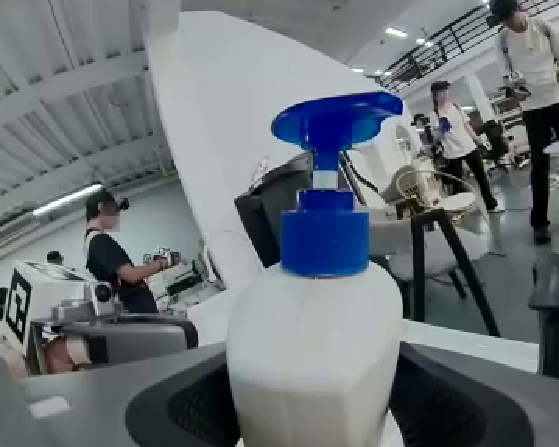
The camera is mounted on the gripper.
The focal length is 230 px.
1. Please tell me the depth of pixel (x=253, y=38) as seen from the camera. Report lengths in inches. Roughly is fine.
about 104 inches
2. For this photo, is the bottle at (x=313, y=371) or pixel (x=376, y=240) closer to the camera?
the bottle at (x=313, y=371)
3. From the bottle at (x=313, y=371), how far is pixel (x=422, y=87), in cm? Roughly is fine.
about 580 centimetres
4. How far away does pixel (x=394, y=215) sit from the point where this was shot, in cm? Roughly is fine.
about 104 centimetres
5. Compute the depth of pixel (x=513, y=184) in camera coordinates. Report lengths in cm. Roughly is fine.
about 230 centimetres
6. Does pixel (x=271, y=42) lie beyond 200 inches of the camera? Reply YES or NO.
NO
